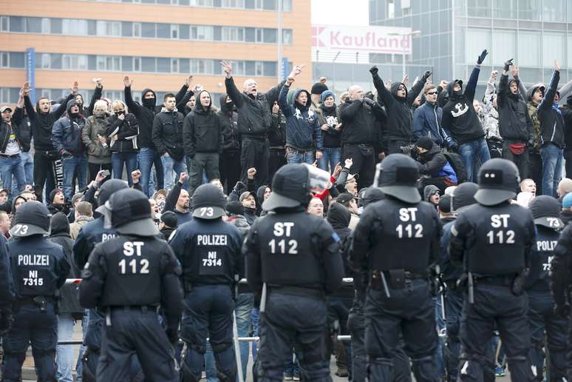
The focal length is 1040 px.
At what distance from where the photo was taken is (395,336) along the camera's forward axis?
9.84 m

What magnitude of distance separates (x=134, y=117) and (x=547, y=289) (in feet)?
31.2

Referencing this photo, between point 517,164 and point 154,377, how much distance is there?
34.5ft

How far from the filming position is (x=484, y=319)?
10273mm

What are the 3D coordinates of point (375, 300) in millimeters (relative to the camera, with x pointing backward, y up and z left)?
(-9883, -1036, -853)

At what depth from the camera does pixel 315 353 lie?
31.6 feet

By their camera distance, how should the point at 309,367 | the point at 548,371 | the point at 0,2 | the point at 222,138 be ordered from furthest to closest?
the point at 0,2
the point at 222,138
the point at 548,371
the point at 309,367

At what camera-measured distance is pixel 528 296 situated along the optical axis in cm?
1123

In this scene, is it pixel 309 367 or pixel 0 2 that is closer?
pixel 309 367

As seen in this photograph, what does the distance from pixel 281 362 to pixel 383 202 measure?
70.1 inches

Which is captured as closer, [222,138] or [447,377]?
[447,377]

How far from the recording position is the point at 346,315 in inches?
468

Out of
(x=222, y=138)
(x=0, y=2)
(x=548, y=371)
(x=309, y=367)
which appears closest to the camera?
(x=309, y=367)

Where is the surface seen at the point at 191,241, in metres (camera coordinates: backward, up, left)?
(-10.93, -0.53, 0.99)

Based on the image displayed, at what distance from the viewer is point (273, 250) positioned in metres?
9.59

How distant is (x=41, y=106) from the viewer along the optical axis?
19.4m

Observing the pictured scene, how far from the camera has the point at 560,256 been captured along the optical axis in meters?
10.5

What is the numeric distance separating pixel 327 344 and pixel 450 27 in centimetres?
6194

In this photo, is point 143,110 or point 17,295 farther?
point 143,110

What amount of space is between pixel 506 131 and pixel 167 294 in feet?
33.1

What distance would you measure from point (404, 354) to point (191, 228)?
2.64 m

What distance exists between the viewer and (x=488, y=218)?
10.2 m

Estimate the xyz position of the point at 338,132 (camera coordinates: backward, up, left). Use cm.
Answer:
(-1805, 101, -92)
